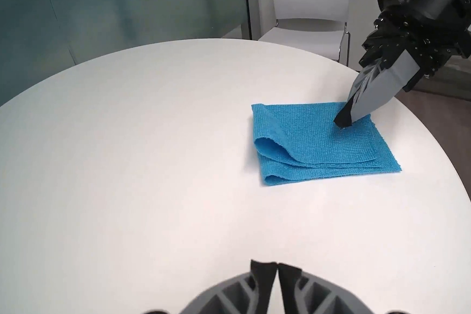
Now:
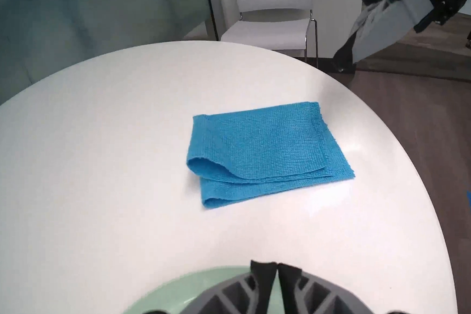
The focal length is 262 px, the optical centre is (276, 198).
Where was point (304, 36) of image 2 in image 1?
[338, 48]
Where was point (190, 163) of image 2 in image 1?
[256, 141]
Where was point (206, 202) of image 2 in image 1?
[266, 178]
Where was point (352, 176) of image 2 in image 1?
[398, 169]
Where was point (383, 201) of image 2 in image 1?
[428, 194]
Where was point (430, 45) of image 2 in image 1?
[459, 67]
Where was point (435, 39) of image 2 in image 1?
[464, 62]
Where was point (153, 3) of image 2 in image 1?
[195, 2]
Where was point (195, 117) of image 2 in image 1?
[254, 105]
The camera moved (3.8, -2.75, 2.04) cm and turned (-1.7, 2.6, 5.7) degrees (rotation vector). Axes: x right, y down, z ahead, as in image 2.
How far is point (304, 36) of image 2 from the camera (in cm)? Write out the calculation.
In image 1: (338, 48)
Lens distortion: too large to triangulate
Depth: about 126.1 cm
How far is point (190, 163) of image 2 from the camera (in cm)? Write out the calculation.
In image 1: (256, 141)
Lens distortion: small
Without the rotation = (256, 141) rotated by (1.7, -2.6, -5.7) degrees = (238, 135)
Disparity in x = 238 - 190 = 48 px
Pixels from centre = 238 - 276 = -38 px
Depth = (focal length * move right - pixels from centre * move ahead) / disparity = (262 * 3.8 - (-38) * 2.04) / 48 = (995.6 - (-77.52)) / 48 = 1073.12 / 48 = 22.4 cm
